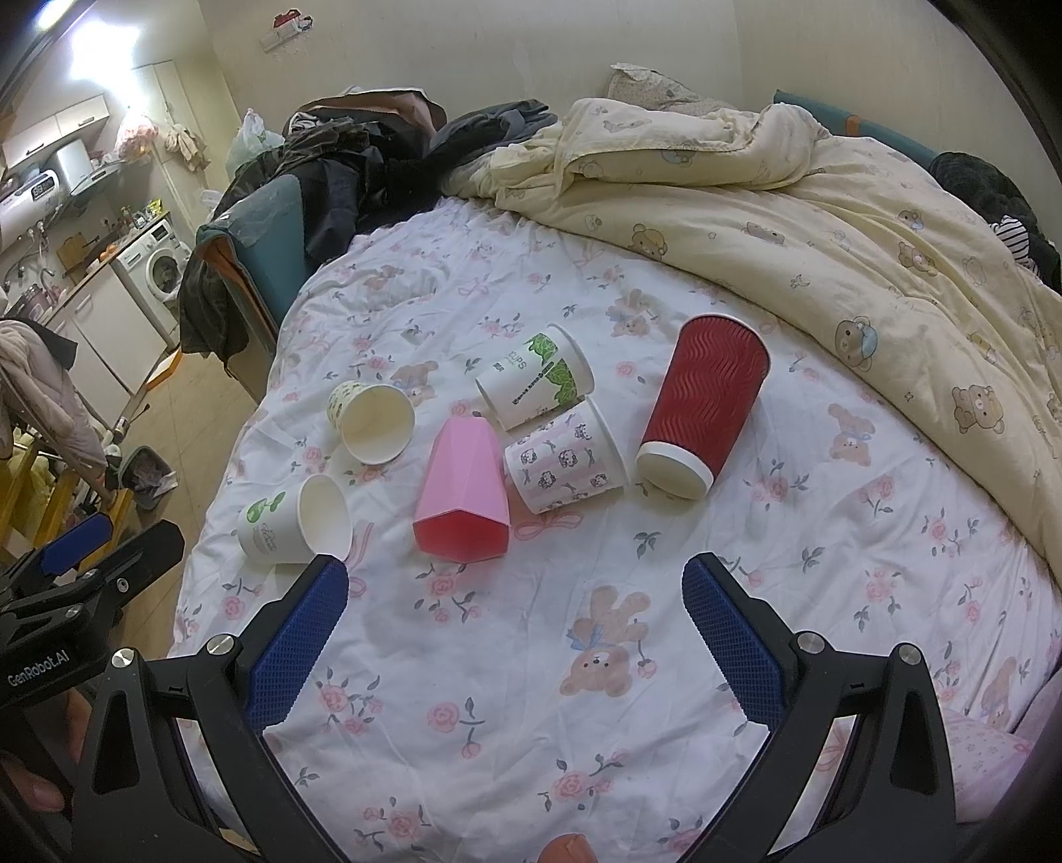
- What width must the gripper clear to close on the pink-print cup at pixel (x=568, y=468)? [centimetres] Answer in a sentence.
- To fit around the pink-print cup at pixel (x=568, y=468), the fingers should spread 7.1 centimetres.
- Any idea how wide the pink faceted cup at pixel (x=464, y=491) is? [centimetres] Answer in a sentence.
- A grasp on the pink faceted cup at pixel (x=464, y=491) requires a jaw opening of about 5.5 centimetres.
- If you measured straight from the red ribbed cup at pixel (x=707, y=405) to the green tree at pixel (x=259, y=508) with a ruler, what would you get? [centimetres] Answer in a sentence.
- The distance from the red ribbed cup at pixel (x=707, y=405) to the green tree is 34.3 centimetres.
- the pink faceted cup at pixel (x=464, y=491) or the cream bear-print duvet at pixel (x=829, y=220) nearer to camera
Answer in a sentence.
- Of the pink faceted cup at pixel (x=464, y=491) and the cream bear-print duvet, the one in front from the camera's view is the pink faceted cup.
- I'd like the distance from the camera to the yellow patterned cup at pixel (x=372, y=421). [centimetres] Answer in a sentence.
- By my estimate, the yellow patterned cup at pixel (x=372, y=421) is 33.7 centimetres from the camera.
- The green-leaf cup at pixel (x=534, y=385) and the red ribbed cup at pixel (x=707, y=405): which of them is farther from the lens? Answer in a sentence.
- From the camera's viewpoint, the farther of the green-leaf cup at pixel (x=534, y=385) and the red ribbed cup at pixel (x=707, y=405) is the green-leaf cup.
